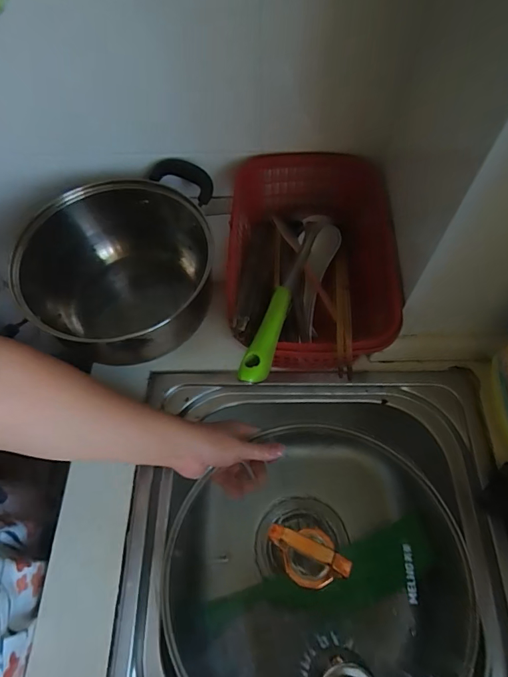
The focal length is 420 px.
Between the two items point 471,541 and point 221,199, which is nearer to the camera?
point 471,541

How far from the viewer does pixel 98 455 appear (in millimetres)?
401

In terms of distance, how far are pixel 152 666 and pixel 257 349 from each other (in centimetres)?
32.5

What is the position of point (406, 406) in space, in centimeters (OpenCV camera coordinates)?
(18.9, 8.3, 51.8)

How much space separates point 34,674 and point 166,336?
1.178ft

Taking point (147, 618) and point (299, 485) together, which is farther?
point (299, 485)

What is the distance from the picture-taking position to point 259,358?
1.271ft

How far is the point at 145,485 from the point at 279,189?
0.42 metres

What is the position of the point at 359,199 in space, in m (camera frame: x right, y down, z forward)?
(0.147, -0.193, 0.583)

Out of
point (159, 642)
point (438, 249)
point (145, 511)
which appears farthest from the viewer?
point (145, 511)

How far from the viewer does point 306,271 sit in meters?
0.56

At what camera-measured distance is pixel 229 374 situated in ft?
1.76

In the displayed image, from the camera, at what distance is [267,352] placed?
1.280ft

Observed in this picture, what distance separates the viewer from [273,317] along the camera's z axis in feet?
1.36

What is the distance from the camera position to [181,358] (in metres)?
0.54

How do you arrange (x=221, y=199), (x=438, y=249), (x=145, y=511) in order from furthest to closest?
(x=221, y=199) > (x=145, y=511) > (x=438, y=249)

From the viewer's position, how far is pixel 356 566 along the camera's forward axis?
58.6 cm

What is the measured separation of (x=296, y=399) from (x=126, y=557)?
0.26m

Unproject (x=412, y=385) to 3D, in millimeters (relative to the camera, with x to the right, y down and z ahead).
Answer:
(198, 58, 522)

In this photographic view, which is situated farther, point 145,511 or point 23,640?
point 145,511

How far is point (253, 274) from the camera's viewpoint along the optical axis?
1.601 feet

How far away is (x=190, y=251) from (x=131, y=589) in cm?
41.4

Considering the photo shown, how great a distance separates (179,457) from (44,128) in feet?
1.48
